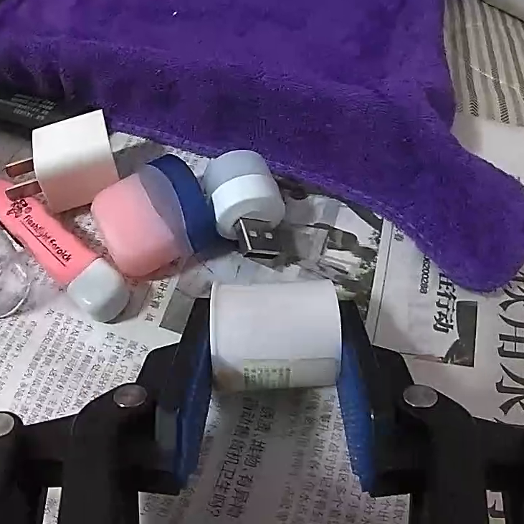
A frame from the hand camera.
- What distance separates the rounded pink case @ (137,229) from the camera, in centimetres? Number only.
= 12.9
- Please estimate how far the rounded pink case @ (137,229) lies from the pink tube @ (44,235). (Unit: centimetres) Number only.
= 3.5
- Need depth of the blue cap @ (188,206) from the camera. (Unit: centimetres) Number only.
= 13.2
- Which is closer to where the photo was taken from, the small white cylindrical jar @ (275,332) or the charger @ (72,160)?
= small white cylindrical jar
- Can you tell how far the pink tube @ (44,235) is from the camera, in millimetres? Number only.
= 132
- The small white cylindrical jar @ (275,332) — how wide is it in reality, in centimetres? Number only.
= 3.0
